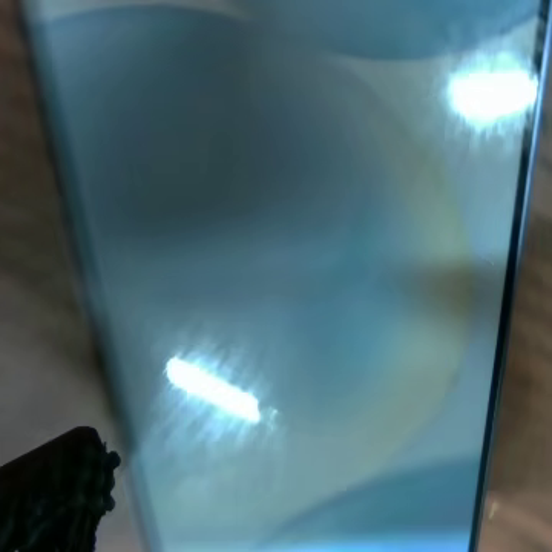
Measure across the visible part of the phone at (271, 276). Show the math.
True span ≈ 8.4 cm
Edges: (82, 276), (514, 276)
Apparent span = 514 − 82 = 432 px
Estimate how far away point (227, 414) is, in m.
0.107
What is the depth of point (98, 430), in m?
0.106
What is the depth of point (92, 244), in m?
0.090
